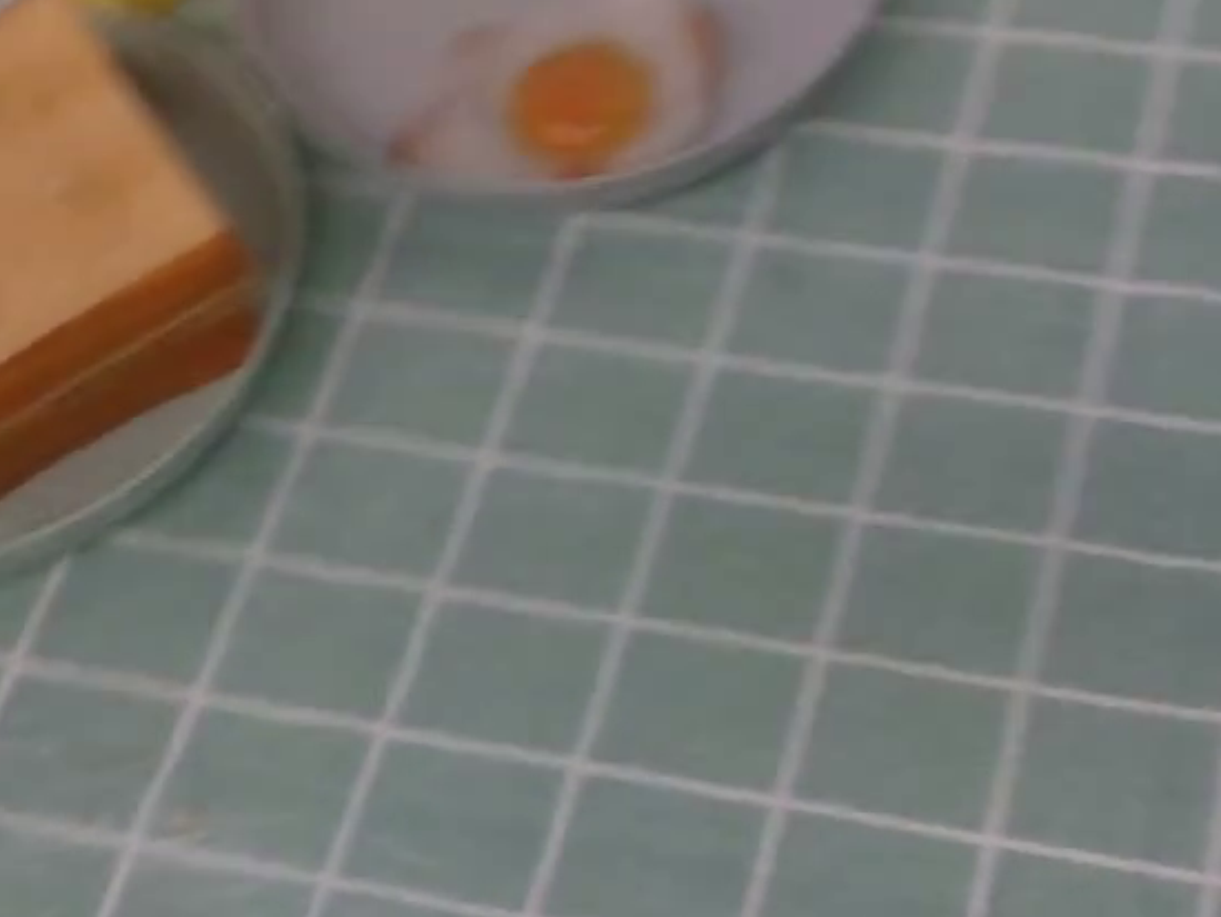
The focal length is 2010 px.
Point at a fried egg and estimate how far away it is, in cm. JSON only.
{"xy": [571, 87], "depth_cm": 55.2}
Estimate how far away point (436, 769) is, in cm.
47.1
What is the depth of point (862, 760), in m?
0.460
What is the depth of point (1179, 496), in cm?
48.4
